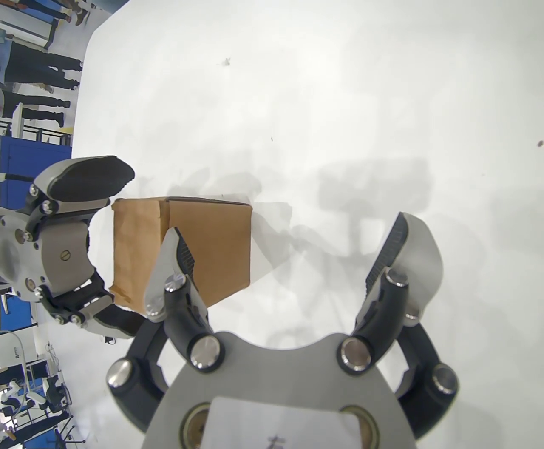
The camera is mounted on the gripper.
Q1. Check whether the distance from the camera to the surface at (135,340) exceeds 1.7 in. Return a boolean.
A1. True

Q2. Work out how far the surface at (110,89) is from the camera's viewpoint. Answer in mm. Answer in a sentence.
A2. The surface at (110,89) appears at a camera distance of 354 mm.

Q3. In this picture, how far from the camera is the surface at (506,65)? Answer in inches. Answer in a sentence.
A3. Looking through the camera, the surface at (506,65) is about 4.2 in away.

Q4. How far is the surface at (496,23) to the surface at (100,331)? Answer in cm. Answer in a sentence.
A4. Taking depth into account, the surface at (496,23) and the surface at (100,331) are 34.4 cm apart.

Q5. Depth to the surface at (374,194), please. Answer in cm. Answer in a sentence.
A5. The range from the camera to the surface at (374,194) is 14.1 cm.

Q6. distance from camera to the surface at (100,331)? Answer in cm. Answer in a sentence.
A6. Along the camera's viewing axis, the surface at (100,331) is 14.6 cm out.

